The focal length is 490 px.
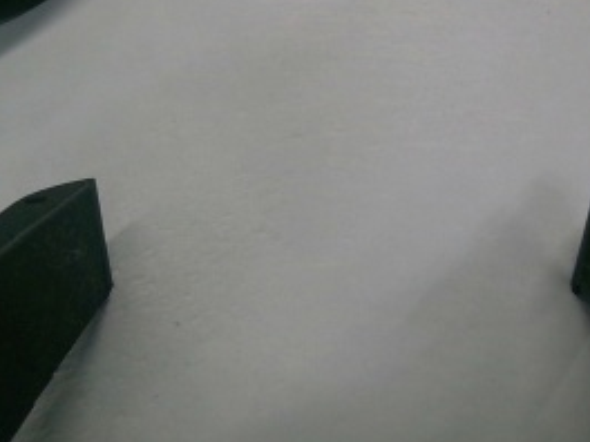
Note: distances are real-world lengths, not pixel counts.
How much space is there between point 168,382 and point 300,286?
0.031 meters

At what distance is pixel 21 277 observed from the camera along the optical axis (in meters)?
0.067

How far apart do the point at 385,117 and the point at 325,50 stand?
2.4 cm

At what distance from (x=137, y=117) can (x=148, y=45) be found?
0.070 ft

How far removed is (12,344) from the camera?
0.216ft

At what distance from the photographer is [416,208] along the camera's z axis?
10.5 centimetres

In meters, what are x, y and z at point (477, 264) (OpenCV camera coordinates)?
(0.038, 0.009, 0.100)

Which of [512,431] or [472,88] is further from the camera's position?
[472,88]

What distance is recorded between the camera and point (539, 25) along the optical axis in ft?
0.411

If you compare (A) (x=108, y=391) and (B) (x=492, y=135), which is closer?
(A) (x=108, y=391)

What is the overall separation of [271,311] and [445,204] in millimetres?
44

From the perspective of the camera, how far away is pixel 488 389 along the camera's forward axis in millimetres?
91

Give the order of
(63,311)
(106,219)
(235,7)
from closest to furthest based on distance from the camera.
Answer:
(63,311), (106,219), (235,7)

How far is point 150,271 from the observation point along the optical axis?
0.101 m

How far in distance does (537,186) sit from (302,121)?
0.056 metres

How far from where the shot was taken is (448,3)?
128mm

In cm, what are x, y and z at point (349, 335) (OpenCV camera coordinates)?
(1.1, 2.2, 9.5)

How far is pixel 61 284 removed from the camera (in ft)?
0.249

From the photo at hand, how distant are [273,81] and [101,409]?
80 mm

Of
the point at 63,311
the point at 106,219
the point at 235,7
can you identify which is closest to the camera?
the point at 63,311

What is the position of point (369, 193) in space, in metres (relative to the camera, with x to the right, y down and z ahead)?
(0.017, -0.006, 0.107)

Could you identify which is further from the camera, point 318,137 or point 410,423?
point 318,137

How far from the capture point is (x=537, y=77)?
119 millimetres
